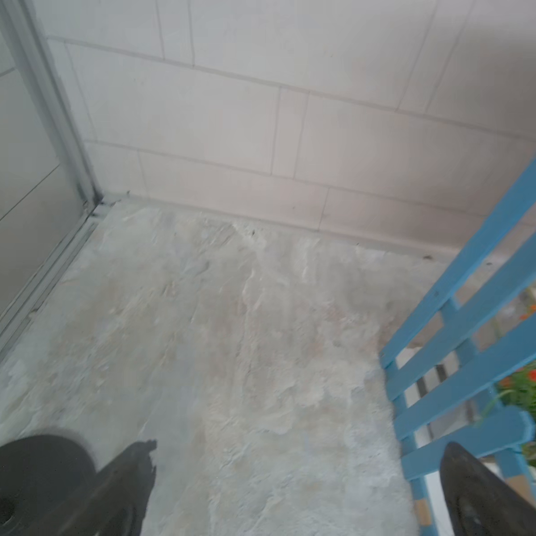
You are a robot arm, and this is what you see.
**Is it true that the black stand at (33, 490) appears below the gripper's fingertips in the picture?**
Yes.

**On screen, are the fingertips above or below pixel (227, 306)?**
Below.

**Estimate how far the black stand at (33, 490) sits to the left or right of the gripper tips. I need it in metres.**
0.221 metres to the left.

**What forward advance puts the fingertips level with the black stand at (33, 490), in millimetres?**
83 millimetres.

